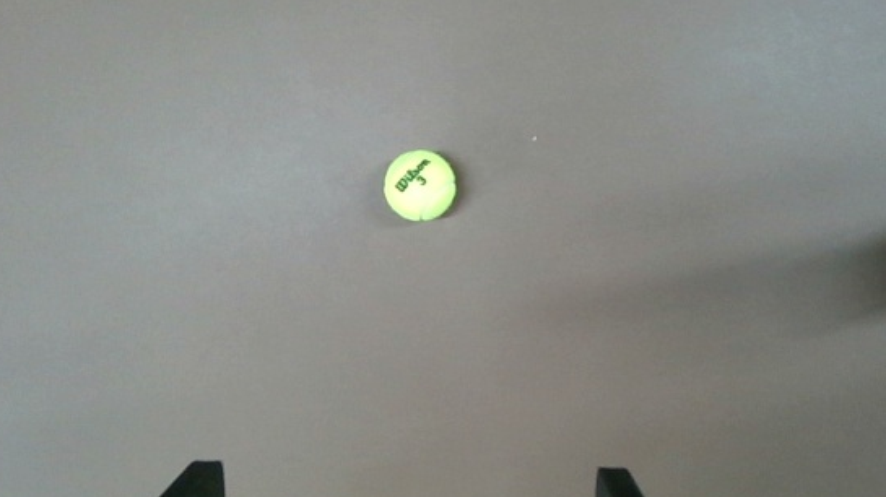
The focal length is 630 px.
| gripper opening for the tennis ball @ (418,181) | 66 millimetres |
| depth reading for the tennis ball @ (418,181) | 586 millimetres |
